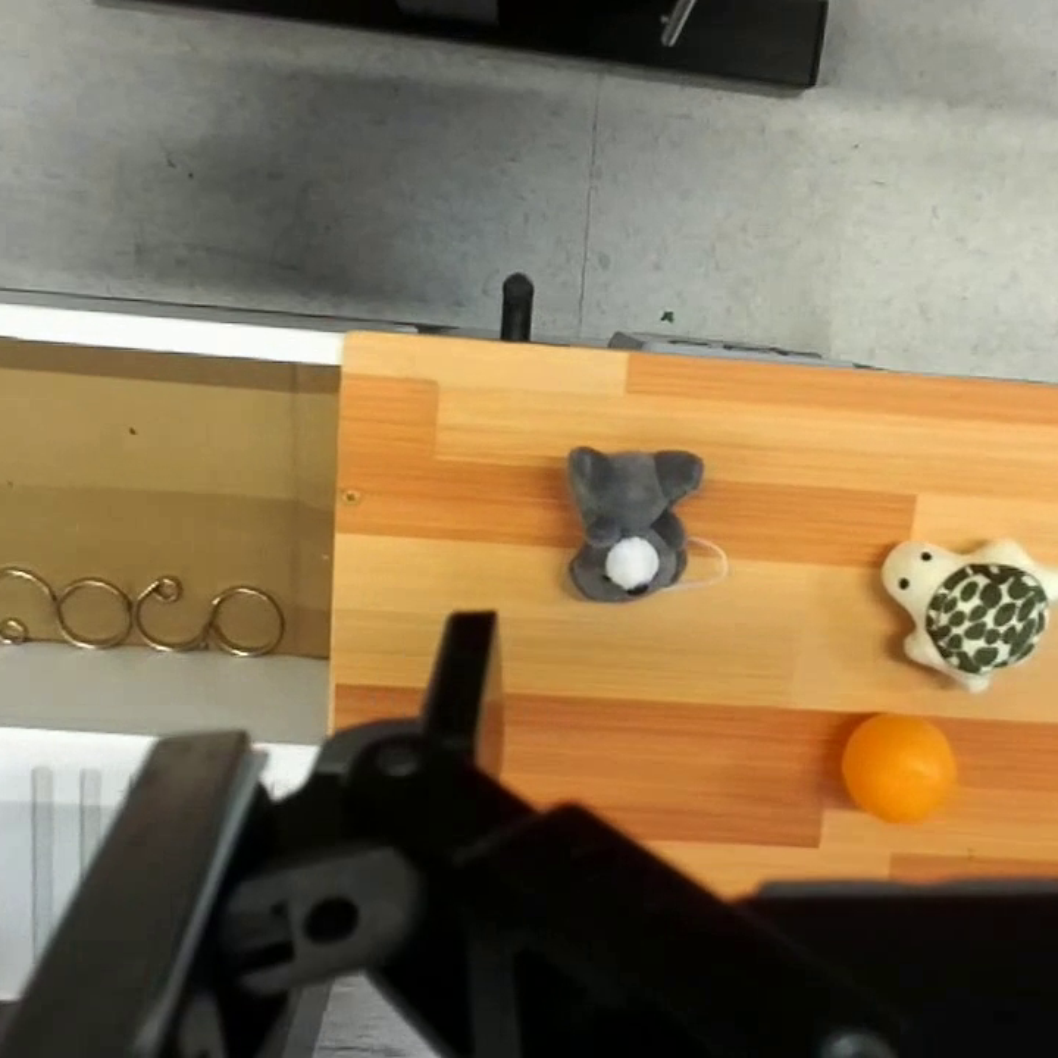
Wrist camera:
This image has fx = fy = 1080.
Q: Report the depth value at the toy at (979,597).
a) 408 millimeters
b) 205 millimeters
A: a
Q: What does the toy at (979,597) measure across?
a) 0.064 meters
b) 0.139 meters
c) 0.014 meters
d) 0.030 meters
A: a
